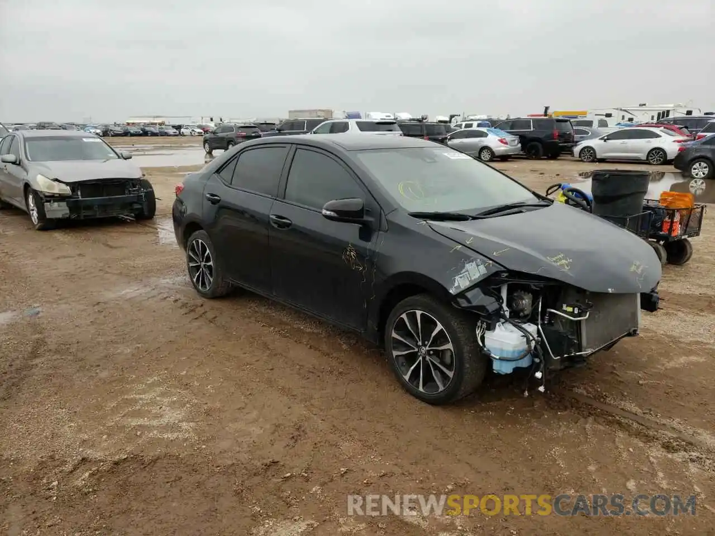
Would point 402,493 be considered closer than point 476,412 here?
Yes

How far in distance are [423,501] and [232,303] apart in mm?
3411

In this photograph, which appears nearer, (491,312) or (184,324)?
(491,312)

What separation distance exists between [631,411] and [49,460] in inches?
141

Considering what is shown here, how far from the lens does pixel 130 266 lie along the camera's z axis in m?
7.15

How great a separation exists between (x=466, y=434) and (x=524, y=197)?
83.6 inches

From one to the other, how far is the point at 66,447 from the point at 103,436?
0.20 metres

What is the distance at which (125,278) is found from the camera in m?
6.64

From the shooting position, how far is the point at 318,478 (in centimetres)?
296

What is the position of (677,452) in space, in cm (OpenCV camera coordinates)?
(185, 107, 315)

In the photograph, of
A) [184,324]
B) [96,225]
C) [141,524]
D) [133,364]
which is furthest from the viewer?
[96,225]

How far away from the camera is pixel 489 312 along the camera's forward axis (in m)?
3.22

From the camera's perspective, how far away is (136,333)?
496 cm

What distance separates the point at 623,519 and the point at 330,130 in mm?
19644

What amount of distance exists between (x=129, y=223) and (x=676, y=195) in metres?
8.82

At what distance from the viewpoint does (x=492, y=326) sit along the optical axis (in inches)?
128

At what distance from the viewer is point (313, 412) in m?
3.61

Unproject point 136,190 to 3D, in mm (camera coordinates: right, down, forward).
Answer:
(-3915, -1371, 9648)

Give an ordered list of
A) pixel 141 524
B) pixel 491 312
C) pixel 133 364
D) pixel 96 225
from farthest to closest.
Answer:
pixel 96 225, pixel 133 364, pixel 491 312, pixel 141 524

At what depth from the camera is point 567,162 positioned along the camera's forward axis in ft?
77.1

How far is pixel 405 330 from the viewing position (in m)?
3.74

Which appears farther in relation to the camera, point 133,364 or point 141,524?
point 133,364

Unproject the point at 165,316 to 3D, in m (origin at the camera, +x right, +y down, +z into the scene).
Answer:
(-1.89, 0.47, 5.35)
